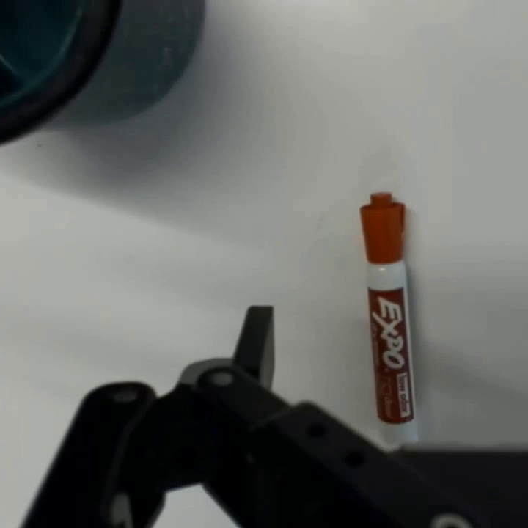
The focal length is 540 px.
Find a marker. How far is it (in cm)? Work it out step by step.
Position in the image: (384, 211)
Endpoints: (369, 320), (408, 317)
Span in pixels = sqrt((408 - 369)**2 + (320 - 317)**2) = 39 px
True span ~ 1.7 cm
Distance from the camera = focal length * true span / span in pixels = 540 * 1.7 / 39 = 23.5 cm
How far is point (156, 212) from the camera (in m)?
0.236
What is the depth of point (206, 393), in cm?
11.1
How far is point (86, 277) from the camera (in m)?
0.247
